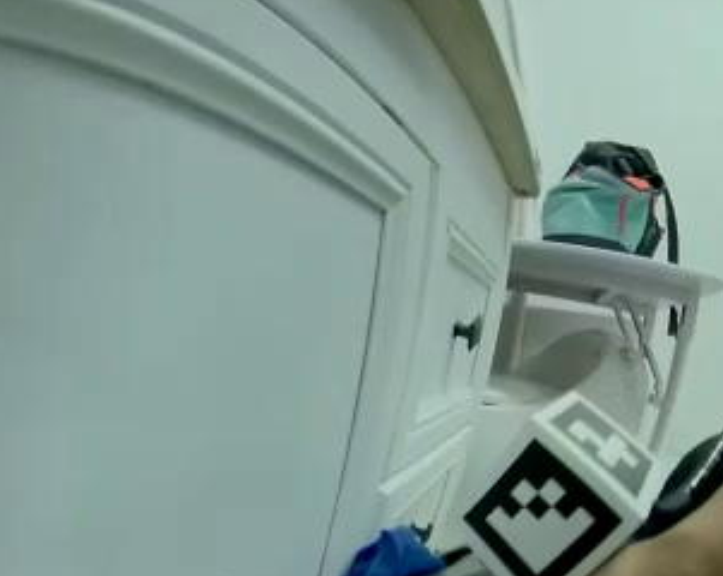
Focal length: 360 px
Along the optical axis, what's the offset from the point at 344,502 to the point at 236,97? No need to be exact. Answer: -9 centimetres, approximately.
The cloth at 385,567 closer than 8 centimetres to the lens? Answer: no
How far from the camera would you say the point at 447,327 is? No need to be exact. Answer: Close to 33 centimetres.
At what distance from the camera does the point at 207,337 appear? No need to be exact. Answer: Close to 11 centimetres.
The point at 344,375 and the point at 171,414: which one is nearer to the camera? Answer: The point at 171,414 sits closer.
